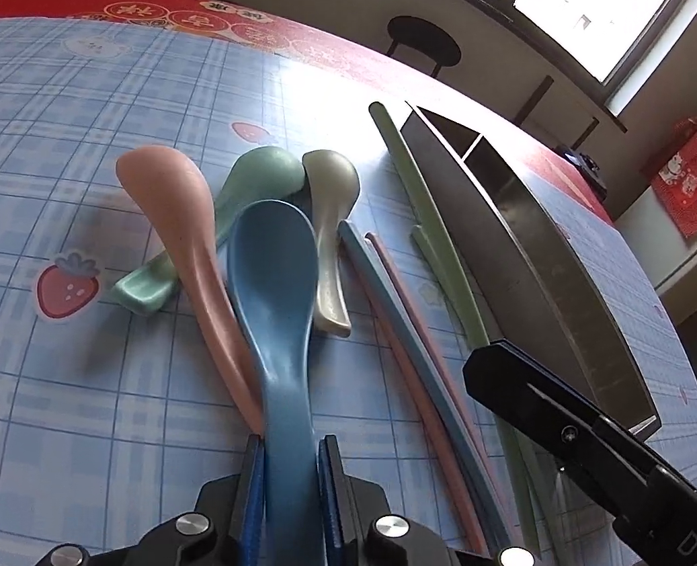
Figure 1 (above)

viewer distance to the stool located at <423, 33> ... 44.1in
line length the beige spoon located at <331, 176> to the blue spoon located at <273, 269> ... 3.6in
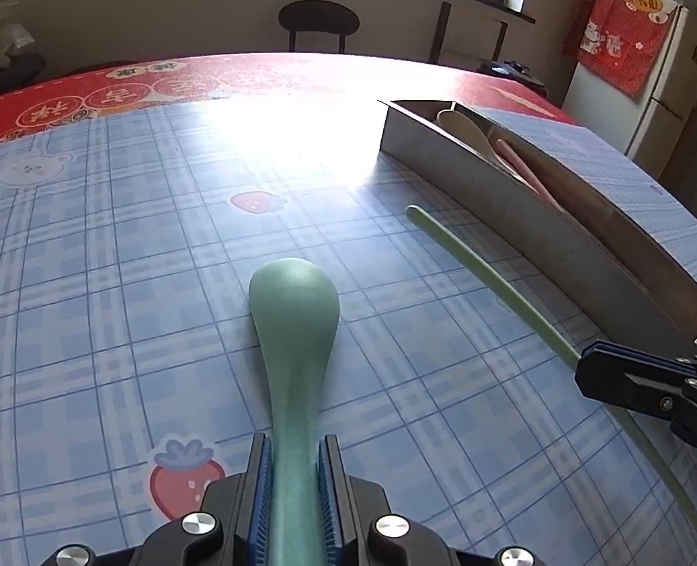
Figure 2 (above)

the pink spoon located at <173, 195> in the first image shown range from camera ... 5.6in
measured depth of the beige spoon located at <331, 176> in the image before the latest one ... 8.7in
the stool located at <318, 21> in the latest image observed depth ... 43.1in
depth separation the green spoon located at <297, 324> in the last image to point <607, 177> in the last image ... 11.7in
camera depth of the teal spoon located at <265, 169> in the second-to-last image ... 7.6in
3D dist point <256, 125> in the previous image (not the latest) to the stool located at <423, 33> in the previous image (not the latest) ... 45.1in
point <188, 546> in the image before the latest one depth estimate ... 2.5in
